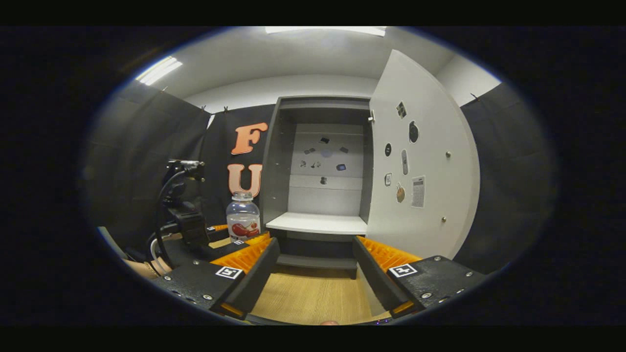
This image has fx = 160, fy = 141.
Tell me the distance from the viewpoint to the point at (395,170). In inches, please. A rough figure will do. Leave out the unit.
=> 12
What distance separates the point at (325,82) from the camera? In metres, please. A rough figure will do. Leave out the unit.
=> 1.49
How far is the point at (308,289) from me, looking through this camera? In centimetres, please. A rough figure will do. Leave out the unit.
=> 46
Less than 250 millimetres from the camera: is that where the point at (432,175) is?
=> yep
